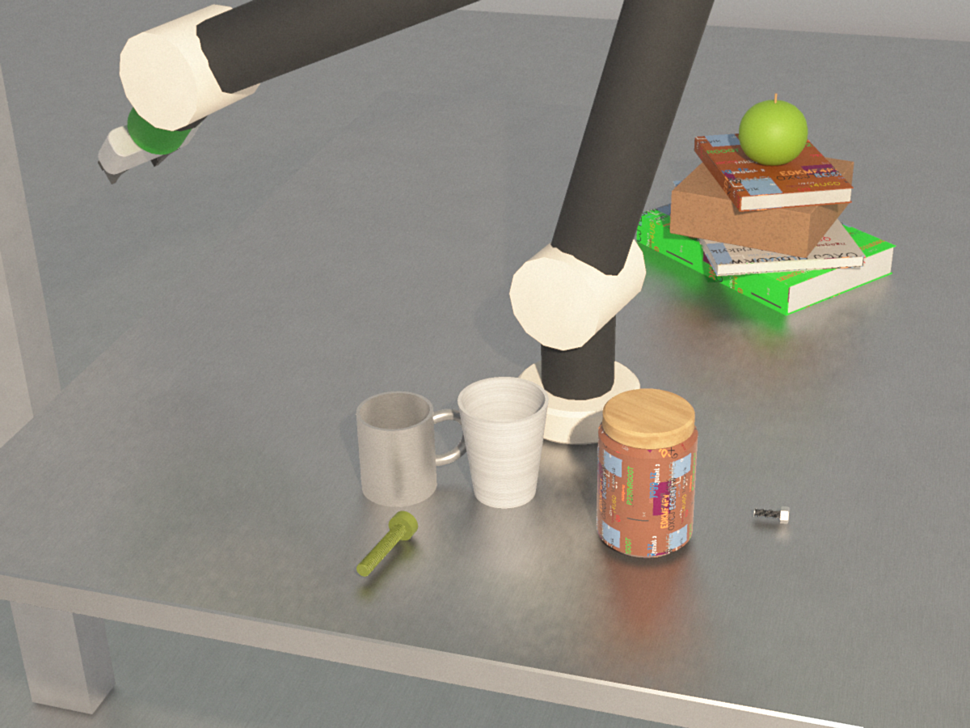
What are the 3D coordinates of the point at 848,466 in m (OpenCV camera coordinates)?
(0.323, 0.091, 1.327)

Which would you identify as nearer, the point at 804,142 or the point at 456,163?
the point at 804,142

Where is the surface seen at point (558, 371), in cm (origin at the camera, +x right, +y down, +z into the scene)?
(6.8, 0.7, 136.1)

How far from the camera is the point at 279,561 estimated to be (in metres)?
1.222

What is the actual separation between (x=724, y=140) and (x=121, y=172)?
2.224 feet

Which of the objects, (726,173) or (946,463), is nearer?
(946,463)

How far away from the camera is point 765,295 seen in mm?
1599

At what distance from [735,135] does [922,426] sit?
48.6 centimetres

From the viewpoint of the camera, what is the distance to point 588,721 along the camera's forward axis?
2.337 m

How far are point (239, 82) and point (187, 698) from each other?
1.368m

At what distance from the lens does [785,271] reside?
1.596m

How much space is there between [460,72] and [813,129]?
10.526 ft

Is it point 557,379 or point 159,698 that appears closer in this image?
point 557,379

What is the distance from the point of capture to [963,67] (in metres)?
5.079

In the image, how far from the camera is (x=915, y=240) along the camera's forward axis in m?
1.739

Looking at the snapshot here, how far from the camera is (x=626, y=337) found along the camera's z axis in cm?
154.6

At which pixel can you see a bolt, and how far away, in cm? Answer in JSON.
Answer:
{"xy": [397, 532], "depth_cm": 122.8}

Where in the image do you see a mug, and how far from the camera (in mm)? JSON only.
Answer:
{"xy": [403, 451], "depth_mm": 1261}

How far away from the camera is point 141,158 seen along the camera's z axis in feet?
4.908
